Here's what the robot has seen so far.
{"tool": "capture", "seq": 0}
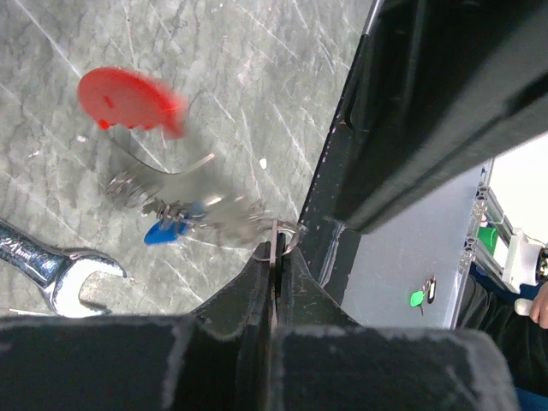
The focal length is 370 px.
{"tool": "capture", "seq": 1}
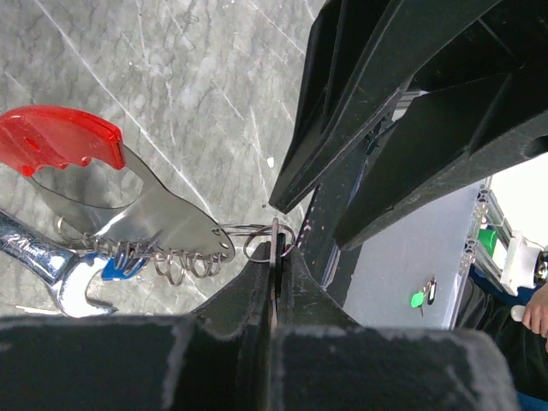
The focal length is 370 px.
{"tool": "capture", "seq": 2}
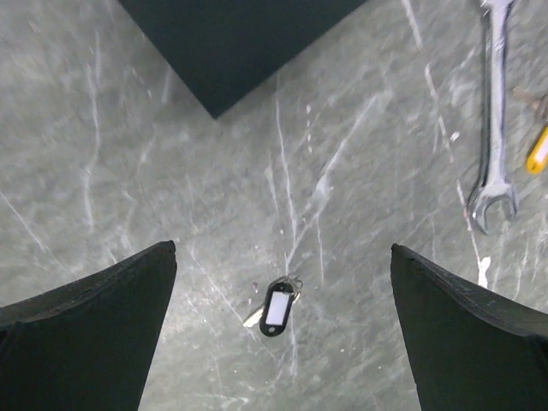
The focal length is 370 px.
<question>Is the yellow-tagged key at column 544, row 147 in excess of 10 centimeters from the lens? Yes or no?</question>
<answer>yes</answer>
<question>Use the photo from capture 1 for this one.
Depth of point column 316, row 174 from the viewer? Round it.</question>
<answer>That's 13 centimeters.</answer>
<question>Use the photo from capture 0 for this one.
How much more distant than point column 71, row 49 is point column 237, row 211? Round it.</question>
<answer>It's 10 centimeters farther away.</answer>
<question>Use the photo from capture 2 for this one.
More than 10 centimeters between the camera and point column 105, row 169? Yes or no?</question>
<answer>yes</answer>
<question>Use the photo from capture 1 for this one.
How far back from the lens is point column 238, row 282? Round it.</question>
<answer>Somewhere near 10 centimeters.</answer>
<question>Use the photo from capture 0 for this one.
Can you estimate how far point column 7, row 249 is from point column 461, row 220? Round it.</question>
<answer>~75 centimeters</answer>
